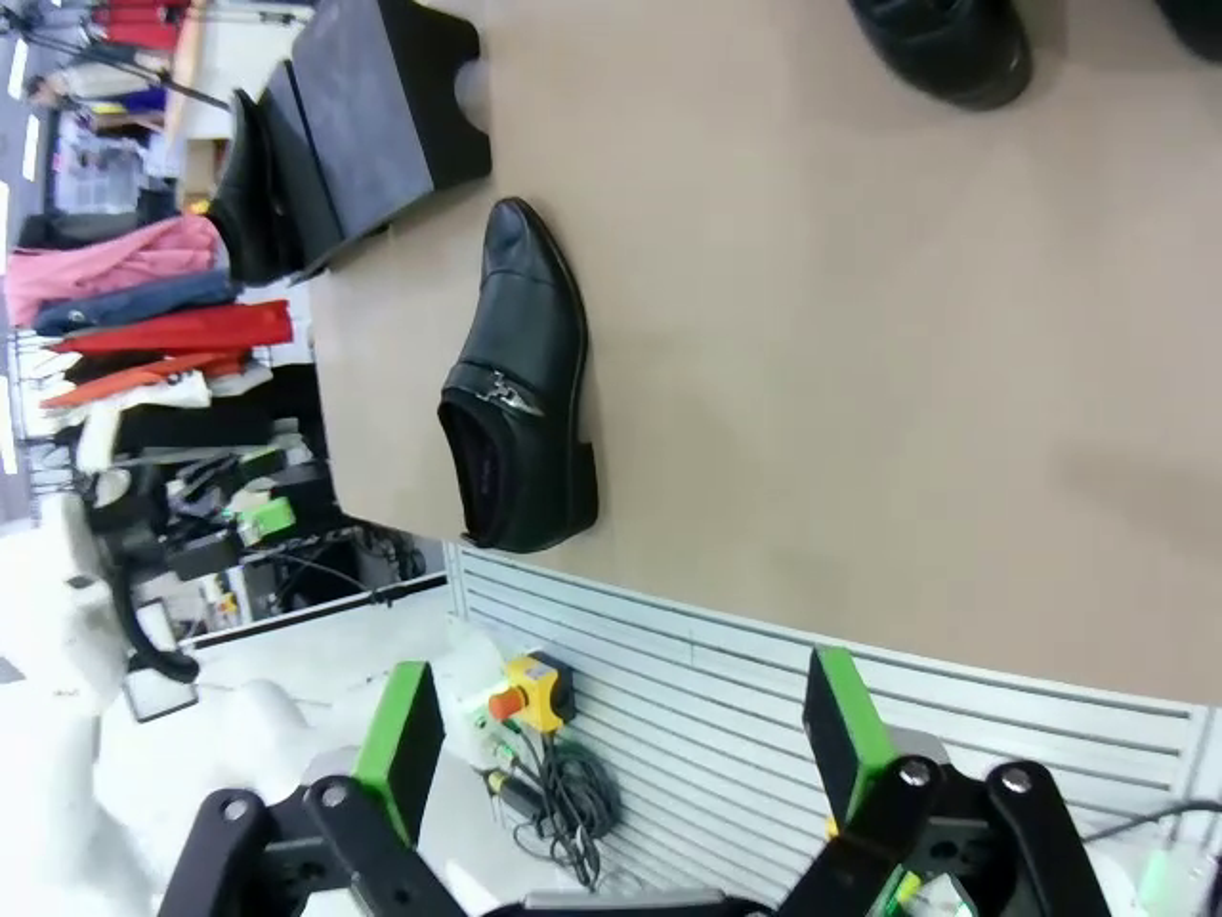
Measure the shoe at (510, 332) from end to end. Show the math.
Physical size ≈ 27.3 cm
Edges: (503, 201), (524, 552)
Size in the image = √((524 - 503)² + (552 - 201)²) = 352 px
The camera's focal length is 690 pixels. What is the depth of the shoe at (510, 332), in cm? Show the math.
Depth = focal length × physical size / size in the image = 690 × 27.3 / 352 = 53.5 cm
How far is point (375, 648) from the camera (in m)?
1.170
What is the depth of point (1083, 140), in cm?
23.6
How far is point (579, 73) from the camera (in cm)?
46.3
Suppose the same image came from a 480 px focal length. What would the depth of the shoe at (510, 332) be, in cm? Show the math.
Depth = focal length × physical size / size in the image = 480 × 27.3 / 352 = 37.2 cm
